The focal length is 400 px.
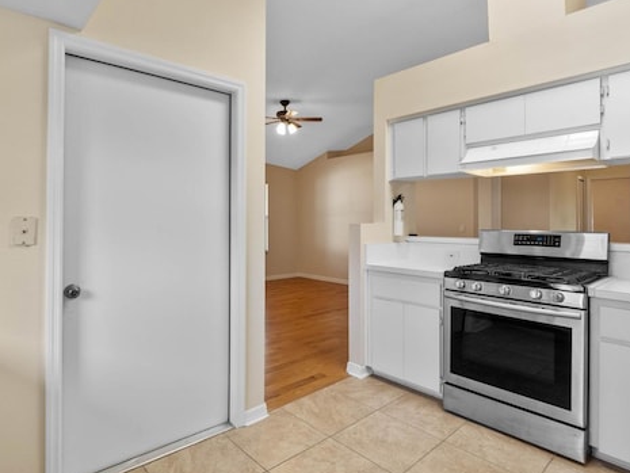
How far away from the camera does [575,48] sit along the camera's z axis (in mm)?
2378

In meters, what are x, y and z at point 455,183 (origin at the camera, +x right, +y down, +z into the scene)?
(2.30, -0.88, 6.65)

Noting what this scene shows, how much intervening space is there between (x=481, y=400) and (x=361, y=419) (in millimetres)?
734

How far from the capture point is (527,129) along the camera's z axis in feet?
8.60

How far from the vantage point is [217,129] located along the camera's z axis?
229 centimetres

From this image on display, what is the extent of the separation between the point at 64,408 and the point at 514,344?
237cm

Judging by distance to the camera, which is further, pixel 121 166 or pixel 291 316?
pixel 291 316

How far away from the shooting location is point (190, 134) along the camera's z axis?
7.13 feet

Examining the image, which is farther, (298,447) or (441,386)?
(441,386)

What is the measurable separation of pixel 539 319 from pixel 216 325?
1809 mm

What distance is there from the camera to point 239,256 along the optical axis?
233 cm

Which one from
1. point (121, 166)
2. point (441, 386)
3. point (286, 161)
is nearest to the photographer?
point (121, 166)

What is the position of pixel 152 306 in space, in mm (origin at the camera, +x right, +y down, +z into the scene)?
(-865, 372, 2054)

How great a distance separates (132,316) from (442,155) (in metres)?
2.39

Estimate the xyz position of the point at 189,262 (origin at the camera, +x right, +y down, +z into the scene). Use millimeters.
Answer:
(-716, 144, 2197)

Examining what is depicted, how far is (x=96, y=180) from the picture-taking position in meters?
1.84

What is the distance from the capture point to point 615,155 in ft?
7.55

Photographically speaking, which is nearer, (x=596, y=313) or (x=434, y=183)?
(x=596, y=313)

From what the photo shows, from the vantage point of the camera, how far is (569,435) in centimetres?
214

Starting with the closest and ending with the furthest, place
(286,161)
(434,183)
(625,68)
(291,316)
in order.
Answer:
1. (625,68)
2. (291,316)
3. (434,183)
4. (286,161)

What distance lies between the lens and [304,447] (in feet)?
7.20

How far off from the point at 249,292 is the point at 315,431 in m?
0.90

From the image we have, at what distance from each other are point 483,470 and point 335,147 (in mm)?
6880
